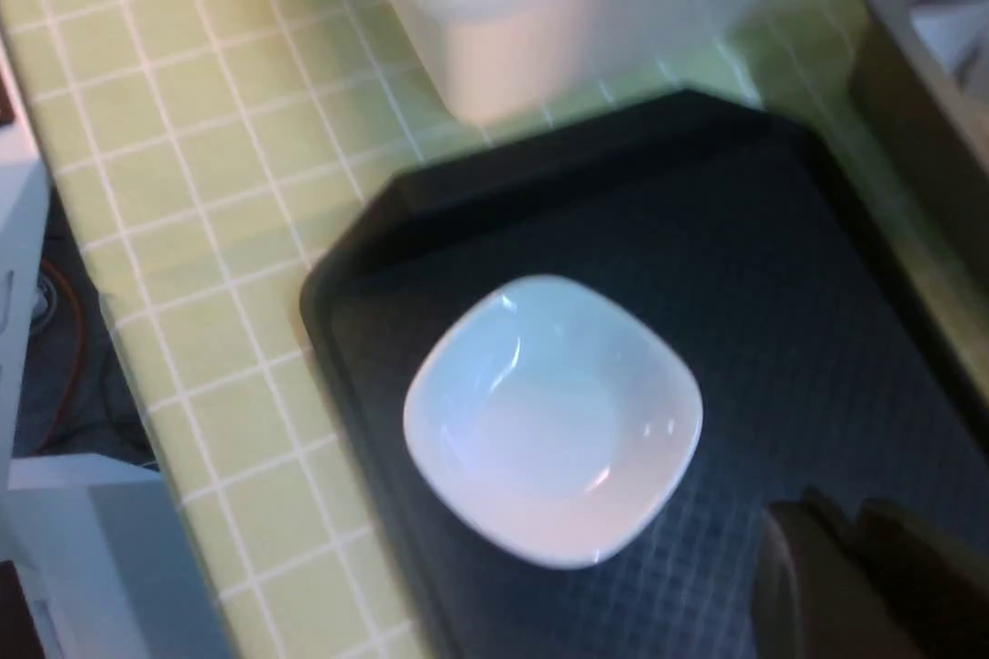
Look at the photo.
Q1. Estimate the distance from the camera to the top bowl located at [553, 401]. Answer in a sentence.
A1. Its depth is about 0.419 m.

Q2. Do you know how wide the top bowl located at [553, 401] is? Answer in a sentence.
A2. I'd put it at 0.131 m.

